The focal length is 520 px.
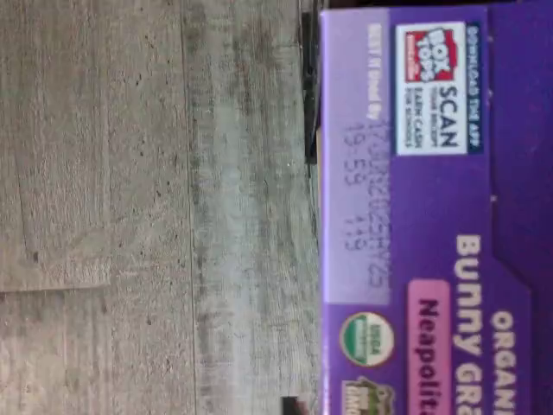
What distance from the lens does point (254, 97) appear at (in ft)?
1.244

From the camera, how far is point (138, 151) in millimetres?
377

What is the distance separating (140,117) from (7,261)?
5.46 inches

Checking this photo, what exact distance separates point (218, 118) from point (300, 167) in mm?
69

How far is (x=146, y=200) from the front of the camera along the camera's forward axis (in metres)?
0.374

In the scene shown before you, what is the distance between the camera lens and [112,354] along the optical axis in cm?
36.5

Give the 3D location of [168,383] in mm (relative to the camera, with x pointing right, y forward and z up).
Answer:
(-80, 363, -115)

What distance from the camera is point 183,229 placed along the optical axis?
1.220 ft

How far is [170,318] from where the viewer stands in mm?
367

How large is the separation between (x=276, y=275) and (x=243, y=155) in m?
0.090

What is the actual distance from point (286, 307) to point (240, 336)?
1.49 inches

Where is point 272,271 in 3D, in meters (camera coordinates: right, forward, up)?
(-0.008, 0.369, -0.038)

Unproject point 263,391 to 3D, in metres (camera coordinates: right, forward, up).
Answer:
(-0.014, 0.362, -0.121)

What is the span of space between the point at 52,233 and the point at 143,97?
0.117 m

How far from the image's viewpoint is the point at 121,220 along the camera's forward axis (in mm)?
373

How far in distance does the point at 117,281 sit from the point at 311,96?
0.622 feet

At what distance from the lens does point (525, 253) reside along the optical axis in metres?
0.096

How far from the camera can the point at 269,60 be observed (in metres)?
0.381
